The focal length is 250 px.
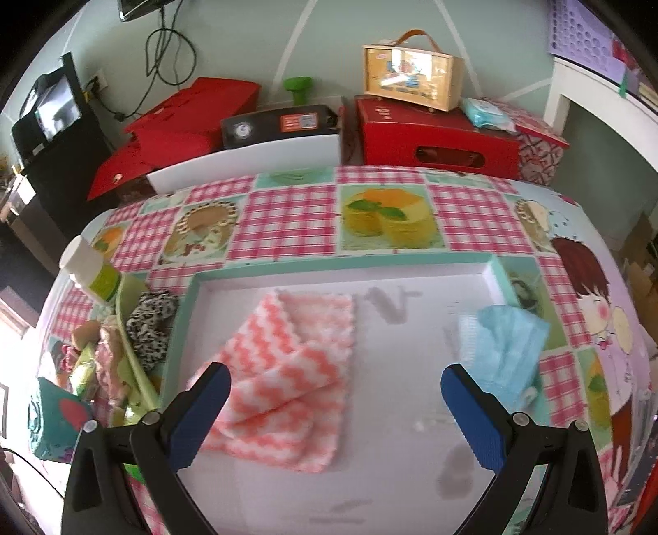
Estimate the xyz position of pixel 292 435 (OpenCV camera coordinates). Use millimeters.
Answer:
(-27, 93, 143)

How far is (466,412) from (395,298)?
0.481ft

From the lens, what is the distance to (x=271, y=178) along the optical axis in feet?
1.12

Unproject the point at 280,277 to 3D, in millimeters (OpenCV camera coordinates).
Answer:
(-48, -12, 226)

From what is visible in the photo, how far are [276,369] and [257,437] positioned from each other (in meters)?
0.06

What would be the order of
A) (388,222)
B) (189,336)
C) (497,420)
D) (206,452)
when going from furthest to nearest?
(388,222)
(189,336)
(206,452)
(497,420)

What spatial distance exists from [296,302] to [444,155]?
391 mm

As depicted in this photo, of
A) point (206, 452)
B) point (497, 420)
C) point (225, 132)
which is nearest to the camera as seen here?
point (497, 420)

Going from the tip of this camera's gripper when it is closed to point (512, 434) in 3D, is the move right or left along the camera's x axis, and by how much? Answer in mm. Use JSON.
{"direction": "right", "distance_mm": 55}

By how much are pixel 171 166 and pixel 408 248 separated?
46.4 cm

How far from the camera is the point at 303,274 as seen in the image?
0.23m

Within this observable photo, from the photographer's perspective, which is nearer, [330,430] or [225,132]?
[330,430]

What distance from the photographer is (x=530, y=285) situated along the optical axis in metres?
0.21

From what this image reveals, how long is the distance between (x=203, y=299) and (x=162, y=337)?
0.06 meters

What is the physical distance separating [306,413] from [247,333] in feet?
0.27

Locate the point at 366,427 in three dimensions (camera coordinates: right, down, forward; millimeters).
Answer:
(23, 99, 162)

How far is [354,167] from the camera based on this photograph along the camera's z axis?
0.34 m

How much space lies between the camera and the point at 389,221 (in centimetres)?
27.5

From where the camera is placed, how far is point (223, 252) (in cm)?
27.2

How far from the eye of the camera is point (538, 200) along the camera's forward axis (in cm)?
28.9

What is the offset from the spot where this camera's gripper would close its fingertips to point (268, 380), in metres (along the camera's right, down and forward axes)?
(-0.039, 0.016, 0.008)

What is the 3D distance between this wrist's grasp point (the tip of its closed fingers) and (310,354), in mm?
28

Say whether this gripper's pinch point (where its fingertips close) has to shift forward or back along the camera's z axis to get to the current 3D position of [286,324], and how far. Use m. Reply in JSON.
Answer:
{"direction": "forward", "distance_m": 0.067}

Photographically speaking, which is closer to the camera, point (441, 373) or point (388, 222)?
point (441, 373)

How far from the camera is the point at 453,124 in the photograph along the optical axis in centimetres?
36.9

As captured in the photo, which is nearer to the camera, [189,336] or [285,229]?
[189,336]

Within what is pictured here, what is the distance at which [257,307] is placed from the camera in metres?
0.22
